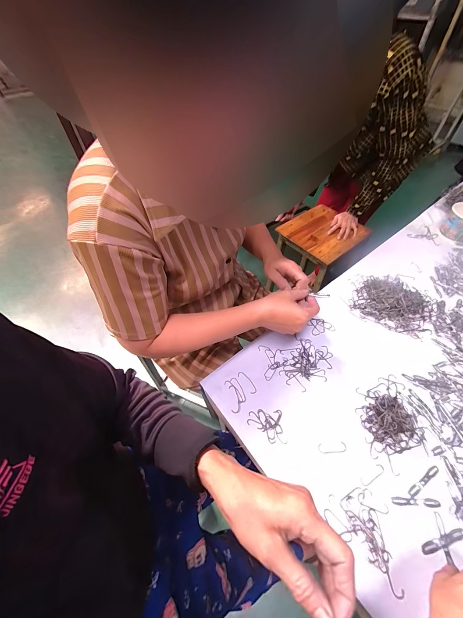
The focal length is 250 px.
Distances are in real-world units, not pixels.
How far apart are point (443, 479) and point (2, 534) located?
0.54m

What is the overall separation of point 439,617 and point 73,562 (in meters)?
0.34

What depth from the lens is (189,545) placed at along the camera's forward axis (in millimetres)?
453

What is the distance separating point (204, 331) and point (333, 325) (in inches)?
12.06

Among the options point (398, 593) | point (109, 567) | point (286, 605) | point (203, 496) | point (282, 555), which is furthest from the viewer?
point (286, 605)

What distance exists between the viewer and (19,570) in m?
0.17

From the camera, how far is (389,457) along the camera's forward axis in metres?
0.40

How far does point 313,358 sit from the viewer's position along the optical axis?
50.5 cm

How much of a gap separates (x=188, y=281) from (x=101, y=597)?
36.5cm

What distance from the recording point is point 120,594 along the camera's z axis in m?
0.24

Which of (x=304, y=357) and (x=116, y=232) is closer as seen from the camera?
(x=116, y=232)

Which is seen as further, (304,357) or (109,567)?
(304,357)

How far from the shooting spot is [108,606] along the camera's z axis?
0.23m

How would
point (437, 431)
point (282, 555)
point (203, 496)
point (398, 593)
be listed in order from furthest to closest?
point (203, 496)
point (437, 431)
point (398, 593)
point (282, 555)

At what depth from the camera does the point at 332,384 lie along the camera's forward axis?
474 mm

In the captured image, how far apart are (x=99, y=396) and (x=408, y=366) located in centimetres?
54.1

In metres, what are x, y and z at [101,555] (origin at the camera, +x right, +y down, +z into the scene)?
(-0.122, 0.231, 0.233)

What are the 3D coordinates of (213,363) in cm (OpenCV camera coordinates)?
(-4.1, 12.5, 57.4)

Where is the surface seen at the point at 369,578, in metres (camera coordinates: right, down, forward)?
(0.178, 0.348, 0.320)

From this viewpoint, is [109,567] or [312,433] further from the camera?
[312,433]

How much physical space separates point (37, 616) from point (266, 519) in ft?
0.57

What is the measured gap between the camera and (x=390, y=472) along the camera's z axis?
1.272 feet

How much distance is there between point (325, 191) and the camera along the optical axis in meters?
1.23
